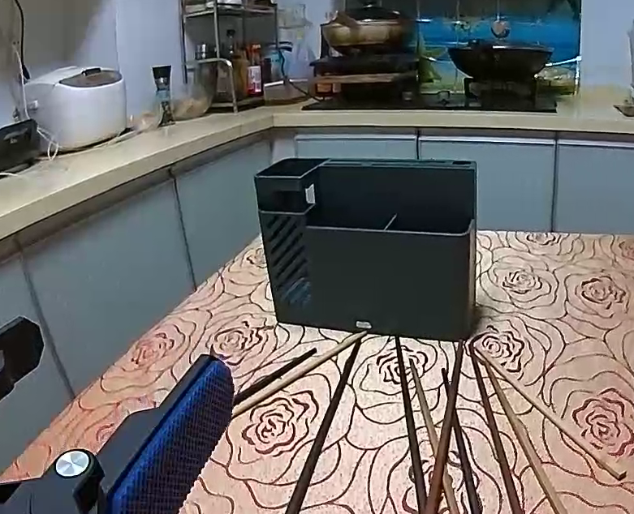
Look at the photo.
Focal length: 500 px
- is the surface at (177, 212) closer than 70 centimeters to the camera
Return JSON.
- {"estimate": false}
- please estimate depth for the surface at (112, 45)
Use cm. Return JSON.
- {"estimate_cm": 132.4}
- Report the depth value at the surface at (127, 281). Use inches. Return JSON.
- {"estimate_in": 38.8}
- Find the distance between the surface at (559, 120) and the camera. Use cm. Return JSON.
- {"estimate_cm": 111.0}
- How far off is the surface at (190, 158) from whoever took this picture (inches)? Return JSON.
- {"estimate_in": 44.7}
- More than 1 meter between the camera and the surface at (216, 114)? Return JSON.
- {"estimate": true}
